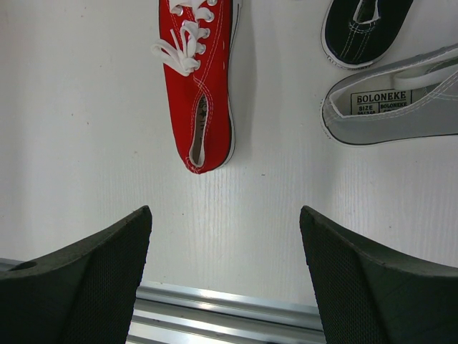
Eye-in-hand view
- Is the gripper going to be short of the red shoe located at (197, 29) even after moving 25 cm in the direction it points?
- No.
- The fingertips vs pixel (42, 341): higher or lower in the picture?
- In the picture, the fingertips appear higher than pixel (42, 341).
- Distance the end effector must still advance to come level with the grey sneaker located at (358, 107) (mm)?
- That'd be 130 mm.
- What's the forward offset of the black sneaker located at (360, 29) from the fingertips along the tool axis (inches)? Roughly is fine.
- Looks like 5 in.
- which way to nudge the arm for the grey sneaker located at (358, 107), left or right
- Should be right.
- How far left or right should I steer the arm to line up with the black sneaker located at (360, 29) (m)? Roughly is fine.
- Something like 0.10 m right.
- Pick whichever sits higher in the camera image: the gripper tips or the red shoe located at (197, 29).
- The red shoe located at (197, 29) is higher in the camera image.
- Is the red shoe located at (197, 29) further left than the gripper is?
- Yes.
